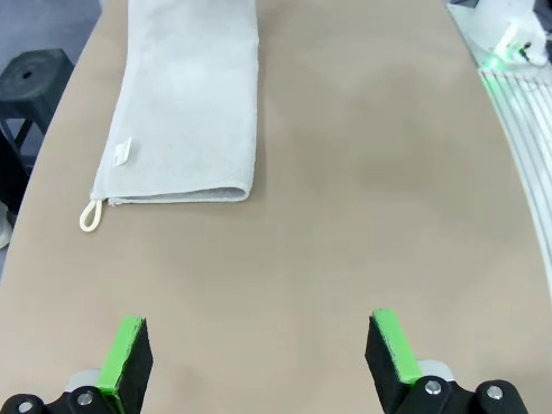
**depth from camera for the surface at (6, 178)
Measure in cm. Return JSON.**
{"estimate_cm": 101.2}

**Give me the depth of the surface at (37, 217). Measure in cm. Return JSON.**
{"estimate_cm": 40.0}

**What's the distance to the surface at (140, 185) from the camera position, in cm? Return JSON.**
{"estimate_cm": 42.1}

**checking depth order, the surface at (77, 201) or the surface at (201, 90) nearer the camera? Return JSON.**
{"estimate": "surface at (77, 201)"}

